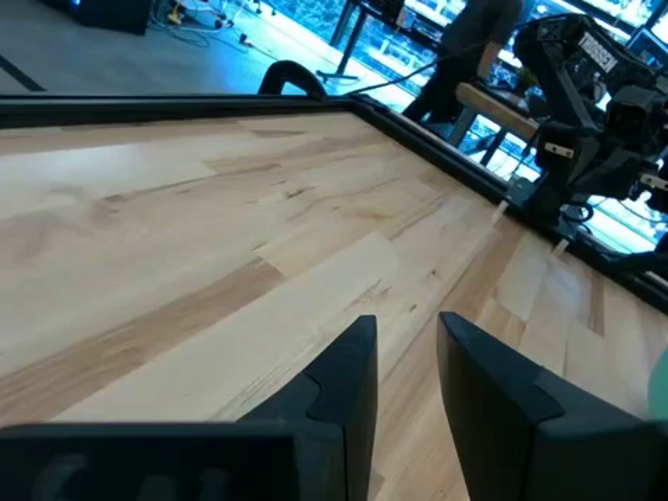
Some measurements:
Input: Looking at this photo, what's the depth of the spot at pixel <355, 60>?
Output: 149.6 in
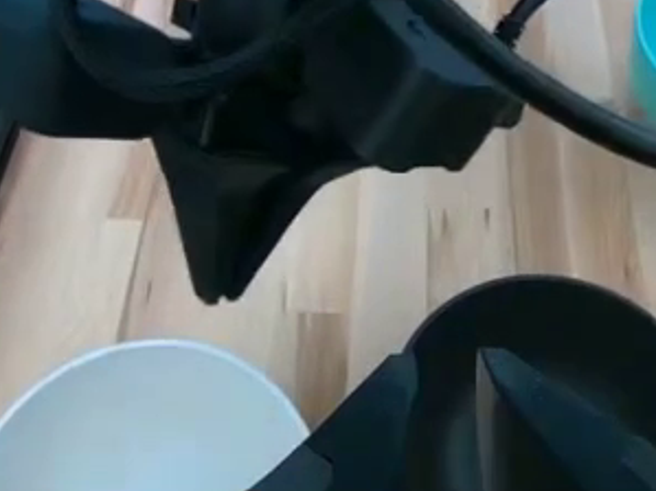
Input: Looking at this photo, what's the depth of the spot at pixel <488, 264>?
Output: 16.8 in
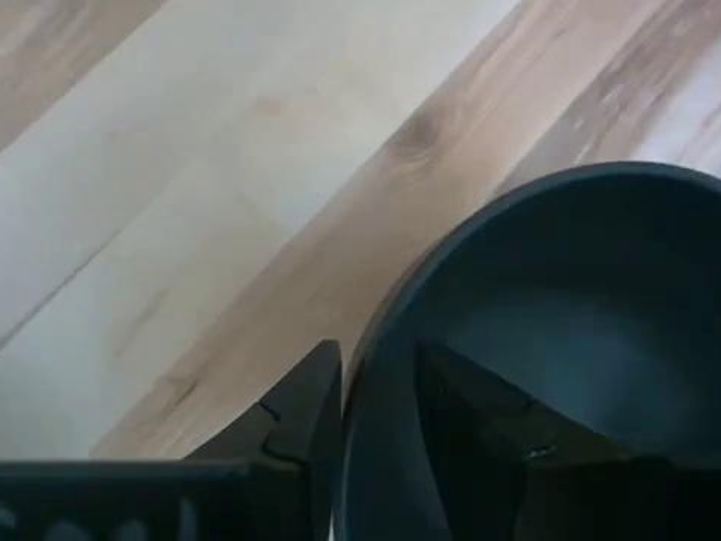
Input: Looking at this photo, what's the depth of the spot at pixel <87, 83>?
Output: 6.2 in
